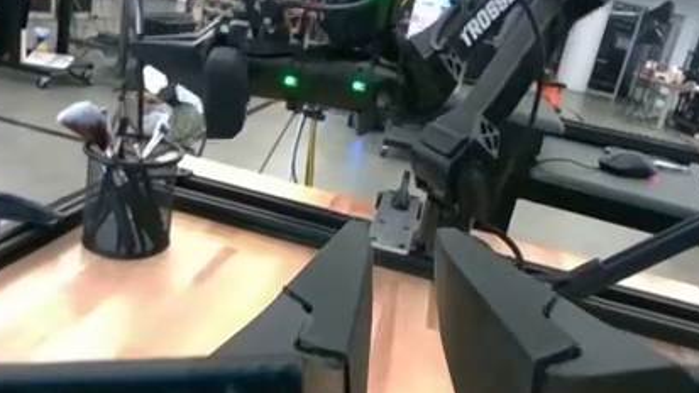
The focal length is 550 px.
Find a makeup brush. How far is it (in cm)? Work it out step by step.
Position in the image: (82, 117)
Edges: (67, 107), (109, 136)
Apparent size = √((109 − 67)² + (136 − 107)²) = 51 px
Real size ≈ 4.3 cm
Distance = focal length × real size ÷ apparent size = 550 × 4.3 ÷ 51 = 46.4 cm
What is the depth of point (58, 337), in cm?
39.8
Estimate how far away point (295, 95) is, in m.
0.472
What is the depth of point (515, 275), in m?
0.082
